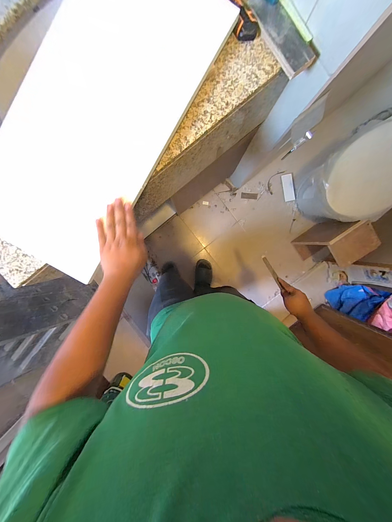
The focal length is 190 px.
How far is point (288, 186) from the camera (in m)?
1.302
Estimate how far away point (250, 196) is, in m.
1.320
